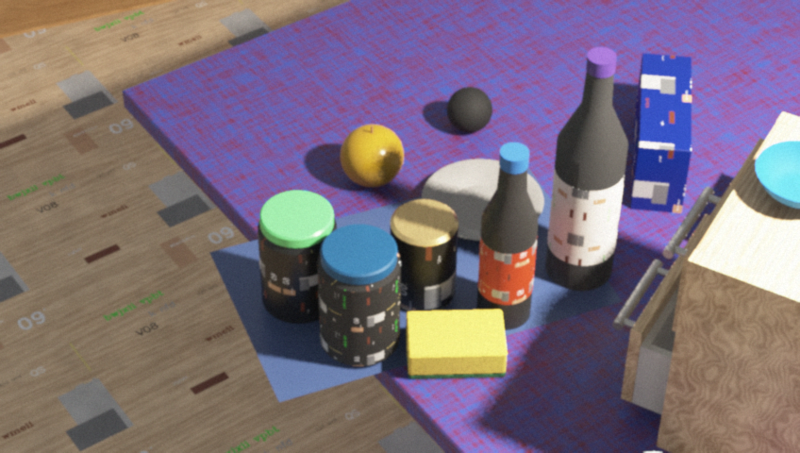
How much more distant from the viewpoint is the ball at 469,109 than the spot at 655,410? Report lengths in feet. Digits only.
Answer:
1.0
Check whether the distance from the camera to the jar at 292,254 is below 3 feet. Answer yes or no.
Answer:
No.
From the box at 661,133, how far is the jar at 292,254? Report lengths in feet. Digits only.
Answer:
1.5
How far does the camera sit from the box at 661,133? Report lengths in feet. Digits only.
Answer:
6.5
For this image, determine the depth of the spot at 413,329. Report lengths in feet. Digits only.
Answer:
6.0
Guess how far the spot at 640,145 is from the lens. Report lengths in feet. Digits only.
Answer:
6.4
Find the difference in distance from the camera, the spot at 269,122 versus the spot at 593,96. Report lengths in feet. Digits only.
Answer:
1.2
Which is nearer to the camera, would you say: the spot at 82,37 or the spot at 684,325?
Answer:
spot at 684,325
